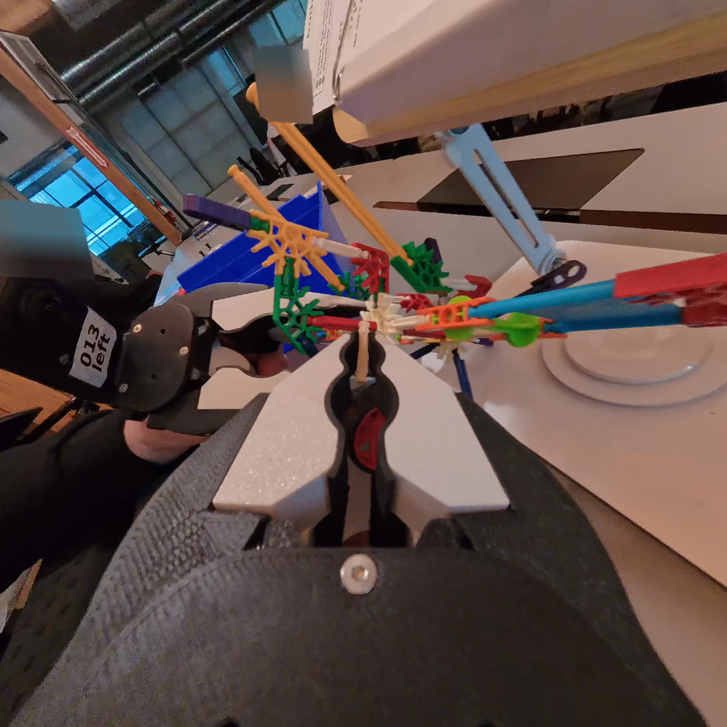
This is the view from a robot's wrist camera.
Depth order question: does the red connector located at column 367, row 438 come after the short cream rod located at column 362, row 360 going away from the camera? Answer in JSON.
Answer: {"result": true}
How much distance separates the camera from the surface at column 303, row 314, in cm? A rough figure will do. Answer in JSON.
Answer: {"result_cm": 14}
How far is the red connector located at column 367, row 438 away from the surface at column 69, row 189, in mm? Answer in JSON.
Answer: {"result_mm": 6970}
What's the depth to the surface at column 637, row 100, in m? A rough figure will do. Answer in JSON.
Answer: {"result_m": 1.74}
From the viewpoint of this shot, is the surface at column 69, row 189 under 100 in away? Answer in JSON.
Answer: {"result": false}
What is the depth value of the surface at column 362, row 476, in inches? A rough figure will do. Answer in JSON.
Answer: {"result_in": 8}
